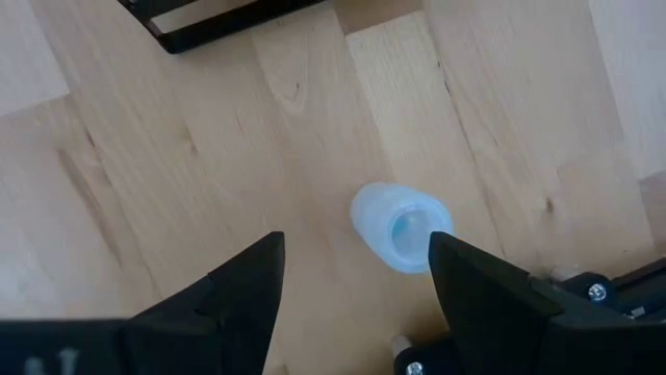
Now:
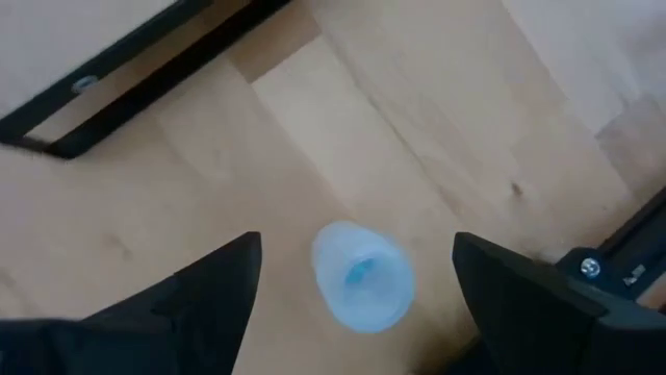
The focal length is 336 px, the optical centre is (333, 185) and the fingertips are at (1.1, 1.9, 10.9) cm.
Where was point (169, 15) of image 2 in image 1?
out of view
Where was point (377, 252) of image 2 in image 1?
[426, 206]
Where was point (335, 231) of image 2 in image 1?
[379, 190]
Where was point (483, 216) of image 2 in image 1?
[514, 221]
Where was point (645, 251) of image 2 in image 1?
[650, 296]
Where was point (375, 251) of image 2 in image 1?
[424, 204]
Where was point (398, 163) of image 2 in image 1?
[452, 149]
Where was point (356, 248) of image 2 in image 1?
[408, 199]
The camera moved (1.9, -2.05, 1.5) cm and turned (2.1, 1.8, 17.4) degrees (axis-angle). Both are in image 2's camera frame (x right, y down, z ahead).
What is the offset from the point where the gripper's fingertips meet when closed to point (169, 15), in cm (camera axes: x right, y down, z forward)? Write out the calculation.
Match in image 1: out of view, so can't triangulate
Depth: about 11.9 cm
Right of the camera = (x - centre x) * depth / focal length = (169 - 333) * 11.9 / 336 = -5.8 cm
Down from the camera = (y - centre y) * depth / focal length = (15 - 185) * 11.9 / 336 = -6.0 cm
From the fingertips = (right, down, depth) - fingertips = (-5.8, -6.0, 11.9) - (1.1, 1.9, 10.9) = (-6.9, -7.9, 1.0) cm
Would the fingertips close on that exact spot? no
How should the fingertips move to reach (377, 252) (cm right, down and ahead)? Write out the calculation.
Match in image 1: (426, 206)
Lens distortion: small
Corrected for the turn = (426, 206) rotated by (-2.1, -1.8, -17.4) degrees = (419, 191)
Parallax in y = 191 - 252 = -61 px
Pixels from centre = 191 - 185 = 6 px
Depth = (focal length * move down - pixels from centre * move ahead) / parallax = (336 * (-2.05) - 6 * 1.5) / (-61) = (-688.8 - 9) / (-61) = -697.8 / (-61) = 11.4 cm
Right of the camera = (x - centre x) * depth / focal length = (377 - 333) * 11.4 / 336 = 1.5 cm
Down from the camera = (y - centre y) * depth / focal length = (252 - 185) * 11.4 / 336 = 2.3 cm
From the fingertips = (right, down, depth) - fingertips = (1.5, 2.3, 11.4) - (1.1, 1.9, 10.9) = (0.4, 0.4, 0.5) cm
Would the fingertips close on that exact spot? yes
